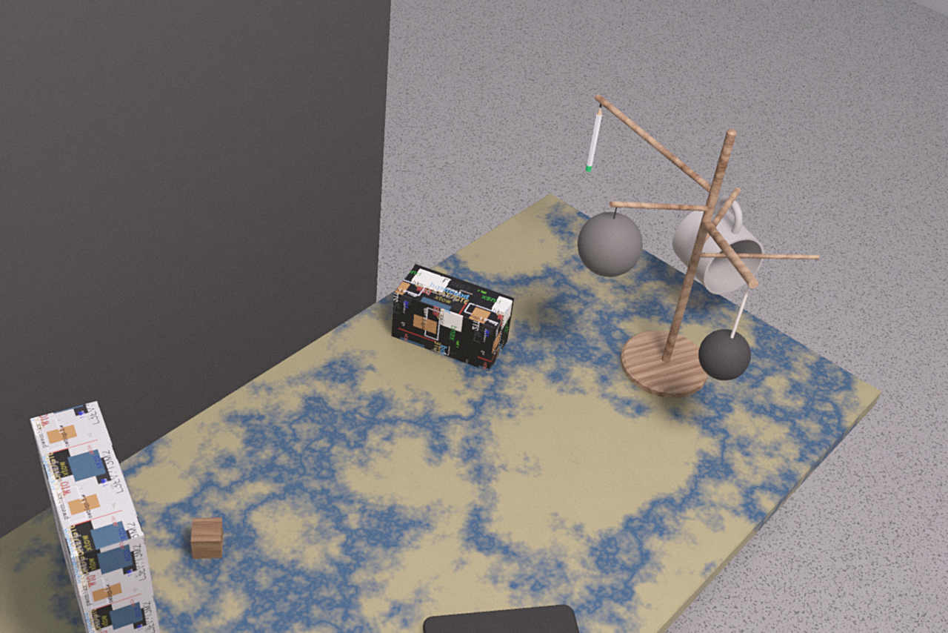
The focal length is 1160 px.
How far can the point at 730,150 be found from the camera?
1263 mm

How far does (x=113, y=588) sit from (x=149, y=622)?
73mm

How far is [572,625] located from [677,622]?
80.0 centimetres

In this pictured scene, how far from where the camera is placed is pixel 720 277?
153.0 cm

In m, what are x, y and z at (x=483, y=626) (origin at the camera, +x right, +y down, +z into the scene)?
(0.010, 0.315, 1.181)

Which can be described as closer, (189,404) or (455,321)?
(455,321)

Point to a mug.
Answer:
(720, 267)

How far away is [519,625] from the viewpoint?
3.893 ft

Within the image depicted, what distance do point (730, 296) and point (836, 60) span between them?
46.99 inches

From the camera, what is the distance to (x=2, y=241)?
1479 millimetres

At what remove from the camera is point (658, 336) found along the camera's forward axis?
1518 millimetres

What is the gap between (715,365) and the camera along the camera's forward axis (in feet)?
4.122

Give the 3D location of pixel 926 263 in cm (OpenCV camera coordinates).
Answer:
(105.7, -12.4, 271.5)

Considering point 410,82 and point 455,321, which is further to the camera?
point 410,82

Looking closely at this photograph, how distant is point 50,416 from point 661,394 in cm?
73.0

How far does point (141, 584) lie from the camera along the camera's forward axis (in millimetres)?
1034

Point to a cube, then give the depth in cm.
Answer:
[207, 538], 120.2 cm

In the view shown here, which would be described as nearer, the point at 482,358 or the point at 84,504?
the point at 84,504

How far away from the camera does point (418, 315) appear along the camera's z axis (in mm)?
1447
